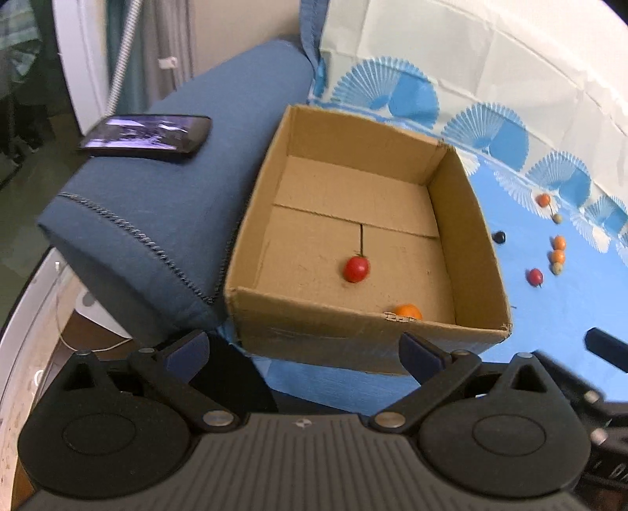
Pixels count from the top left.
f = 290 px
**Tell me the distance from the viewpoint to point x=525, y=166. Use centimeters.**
61.0 centimeters

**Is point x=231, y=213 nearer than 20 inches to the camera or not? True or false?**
True

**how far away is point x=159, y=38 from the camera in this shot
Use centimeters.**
51.7 centimeters

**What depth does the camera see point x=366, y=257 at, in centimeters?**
38.4 centimeters

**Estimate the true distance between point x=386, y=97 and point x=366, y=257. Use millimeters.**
466 millimeters

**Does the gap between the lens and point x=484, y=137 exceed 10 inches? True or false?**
True

